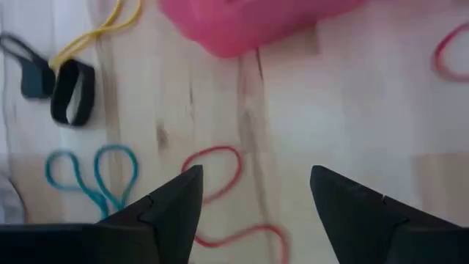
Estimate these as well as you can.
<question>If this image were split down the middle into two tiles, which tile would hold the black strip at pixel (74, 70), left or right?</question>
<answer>left</answer>
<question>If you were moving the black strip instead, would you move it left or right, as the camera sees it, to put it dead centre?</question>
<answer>right</answer>
